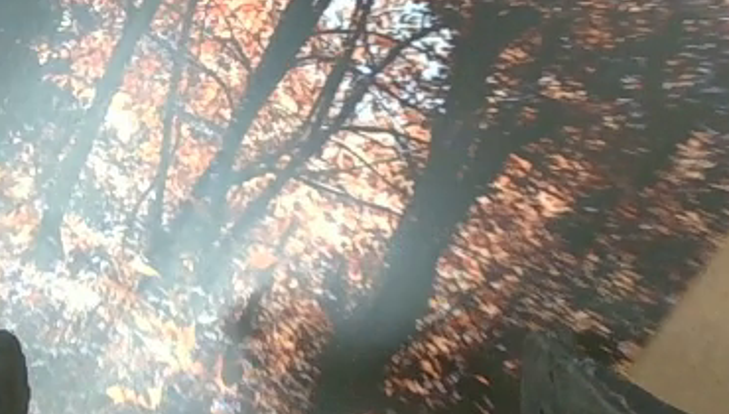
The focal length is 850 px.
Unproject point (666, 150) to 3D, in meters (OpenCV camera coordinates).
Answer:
(0.060, -0.011, 0.176)

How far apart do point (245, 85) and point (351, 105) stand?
0.085ft

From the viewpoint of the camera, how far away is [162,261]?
20.0 centimetres

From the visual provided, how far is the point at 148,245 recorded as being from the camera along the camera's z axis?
0.658ft

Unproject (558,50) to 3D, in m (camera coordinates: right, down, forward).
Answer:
(0.040, -0.032, 0.181)

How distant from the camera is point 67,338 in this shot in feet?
0.67

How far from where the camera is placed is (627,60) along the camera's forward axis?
17.8cm

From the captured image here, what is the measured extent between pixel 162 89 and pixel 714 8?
0.12 metres

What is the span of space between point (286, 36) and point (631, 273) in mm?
91

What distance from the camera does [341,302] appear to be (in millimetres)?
190

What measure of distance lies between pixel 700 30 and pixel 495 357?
0.08 metres

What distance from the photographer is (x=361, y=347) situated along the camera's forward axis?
0.19m

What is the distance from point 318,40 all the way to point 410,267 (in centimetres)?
5.5

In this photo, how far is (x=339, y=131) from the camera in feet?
0.63

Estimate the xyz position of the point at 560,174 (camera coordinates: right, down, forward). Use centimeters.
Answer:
(4.0, -0.7, 18.0)

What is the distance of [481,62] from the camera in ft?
0.61

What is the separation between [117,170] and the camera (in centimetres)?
20.3

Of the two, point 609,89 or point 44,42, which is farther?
point 44,42

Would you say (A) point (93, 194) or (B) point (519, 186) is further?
(A) point (93, 194)

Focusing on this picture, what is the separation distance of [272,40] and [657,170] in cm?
8.8

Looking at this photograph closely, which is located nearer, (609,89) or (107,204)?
(609,89)
